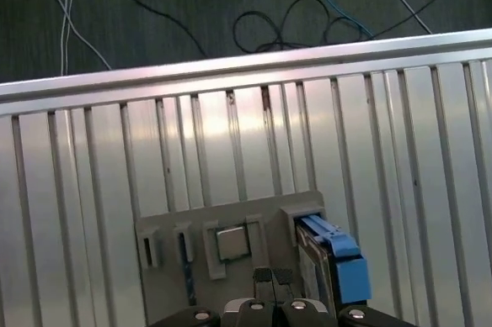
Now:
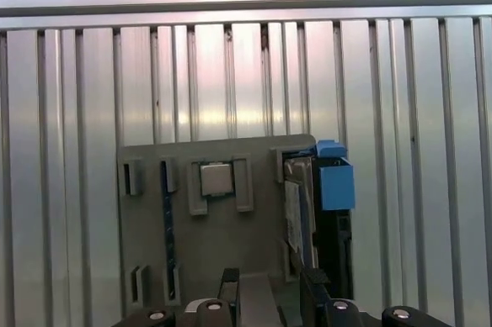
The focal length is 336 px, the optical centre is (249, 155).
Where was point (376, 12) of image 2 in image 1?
[369, 65]
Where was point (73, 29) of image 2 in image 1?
[82, 107]
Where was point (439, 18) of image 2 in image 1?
[430, 65]
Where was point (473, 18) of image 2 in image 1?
[463, 63]
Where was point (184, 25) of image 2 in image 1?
[188, 95]
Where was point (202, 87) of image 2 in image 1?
[210, 152]
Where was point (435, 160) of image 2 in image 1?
[437, 201]
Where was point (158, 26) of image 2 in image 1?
[163, 97]
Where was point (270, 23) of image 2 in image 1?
[269, 85]
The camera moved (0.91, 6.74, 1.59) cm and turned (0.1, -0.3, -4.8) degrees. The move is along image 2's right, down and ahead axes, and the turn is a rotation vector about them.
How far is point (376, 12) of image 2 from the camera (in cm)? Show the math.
Same point in image 1: (369, 65)
Lens distortion: small
With the camera's turn undone = (369, 65) rotated by (-0.1, 0.3, 4.8) degrees = (378, 76)
Disparity in y = 76 - 12 = 64 px
Pixels from centre = 76 - 155 = -79 px
Depth = (focal length * move down - pixels from centre * move ahead) / disparity = (336 * 6.74 - (-79) * 1.59) / 64 = (2264.64 - (-125.61)) / 64 = 2390.25 / 64 = 37.3 cm
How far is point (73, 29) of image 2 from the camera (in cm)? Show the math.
Same point in image 1: (82, 107)
Lens distortion: small
With the camera's turn undone = (82, 107) rotated by (-0.1, 0.3, 4.8) degrees = (89, 94)
Disparity in y = 94 - 29 = 65 px
Pixels from centre = 94 - 155 = -61 px
Depth = (focal length * move down - pixels from centre * move ahead) / disparity = (336 * 6.74 - (-61) * 1.59) / 65 = (2264.64 - (-96.99)) / 65 = 2361.63 / 65 = 36.3 cm
